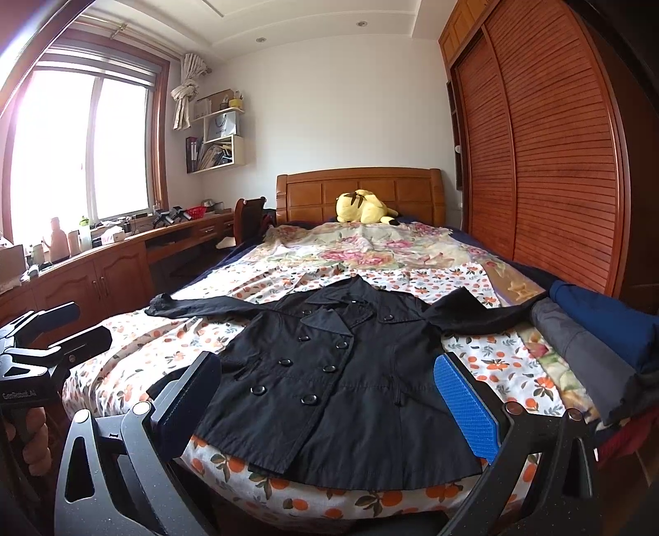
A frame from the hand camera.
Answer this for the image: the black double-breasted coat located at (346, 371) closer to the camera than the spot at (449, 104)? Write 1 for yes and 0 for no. 1
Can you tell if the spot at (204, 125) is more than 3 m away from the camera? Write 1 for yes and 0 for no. 0
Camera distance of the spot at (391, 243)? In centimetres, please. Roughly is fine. 146 cm
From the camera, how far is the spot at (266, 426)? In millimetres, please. 288 mm
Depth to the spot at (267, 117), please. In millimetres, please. 1959 mm
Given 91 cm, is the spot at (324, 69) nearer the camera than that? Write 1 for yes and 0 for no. 0
